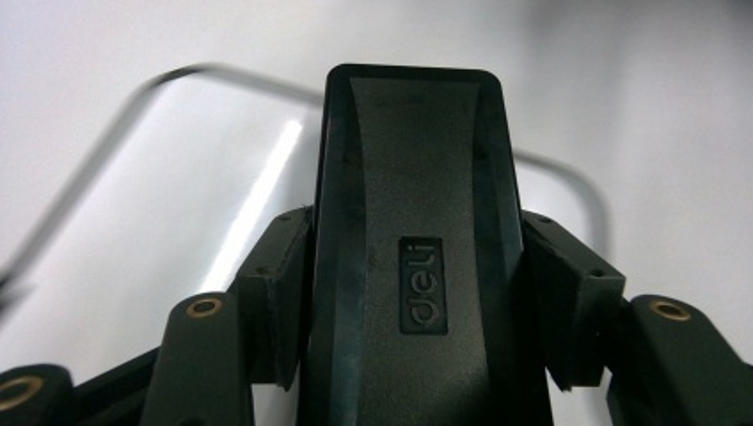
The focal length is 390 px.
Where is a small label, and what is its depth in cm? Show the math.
Position in the image: (421, 261)
Edges: (423, 238), (423, 332)
Apparent span = 332 - 238 = 94 px
Actual span ≈ 1.9 cm
Distance = focal length · actual span / apparent span = 390 · 1.9 / 94 = 7.9 cm
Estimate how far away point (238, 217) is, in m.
0.119
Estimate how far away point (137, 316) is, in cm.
10.6
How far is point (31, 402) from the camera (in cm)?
4.6
